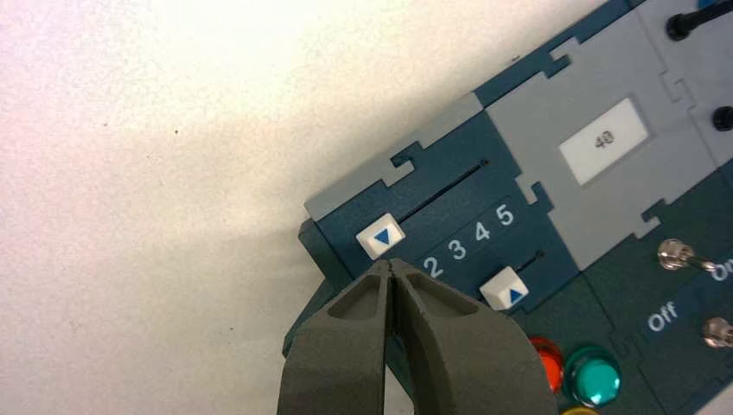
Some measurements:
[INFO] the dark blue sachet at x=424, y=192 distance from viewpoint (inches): Can't see any dark blue sachet.
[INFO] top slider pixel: x=381, y=236
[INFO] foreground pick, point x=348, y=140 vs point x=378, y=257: point x=378, y=257
